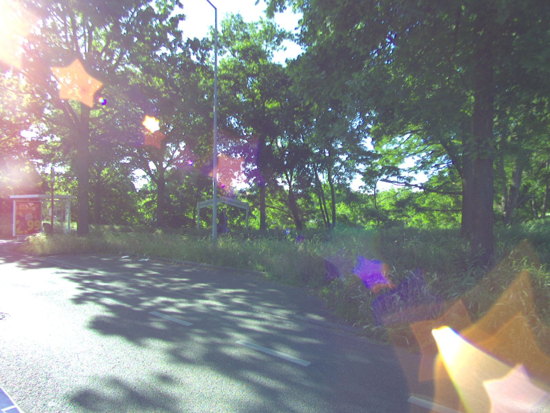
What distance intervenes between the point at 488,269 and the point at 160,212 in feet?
75.1

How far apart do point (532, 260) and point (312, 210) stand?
20.7 meters

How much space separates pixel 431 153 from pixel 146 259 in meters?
21.2

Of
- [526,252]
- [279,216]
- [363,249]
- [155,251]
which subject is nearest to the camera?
[363,249]

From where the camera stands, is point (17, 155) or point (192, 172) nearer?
point (192, 172)

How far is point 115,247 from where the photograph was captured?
1279cm

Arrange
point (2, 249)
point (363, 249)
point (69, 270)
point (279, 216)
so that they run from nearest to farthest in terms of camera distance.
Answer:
1. point (363, 249)
2. point (69, 270)
3. point (2, 249)
4. point (279, 216)

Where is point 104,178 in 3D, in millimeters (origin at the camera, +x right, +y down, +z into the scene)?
(-17333, -2772, 34155)

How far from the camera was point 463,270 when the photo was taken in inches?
229

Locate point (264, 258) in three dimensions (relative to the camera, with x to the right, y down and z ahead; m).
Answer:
(-0.29, 1.29, 8.78)

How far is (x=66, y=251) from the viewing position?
12273 millimetres

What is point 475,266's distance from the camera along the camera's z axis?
5.46 m

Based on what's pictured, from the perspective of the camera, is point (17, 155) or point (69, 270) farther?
point (17, 155)

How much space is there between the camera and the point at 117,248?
12.8 meters

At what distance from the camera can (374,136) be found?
81.1 ft

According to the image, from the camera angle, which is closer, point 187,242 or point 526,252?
point 526,252

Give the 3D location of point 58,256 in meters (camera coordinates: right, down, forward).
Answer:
(-7.85, 1.74, 12.07)

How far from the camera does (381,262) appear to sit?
6.04m

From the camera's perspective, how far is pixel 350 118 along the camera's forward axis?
4.74 meters

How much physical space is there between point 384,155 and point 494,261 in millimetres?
21114

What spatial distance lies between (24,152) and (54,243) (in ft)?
53.3

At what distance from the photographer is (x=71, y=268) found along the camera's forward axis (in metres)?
9.72

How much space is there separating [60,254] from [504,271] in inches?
515
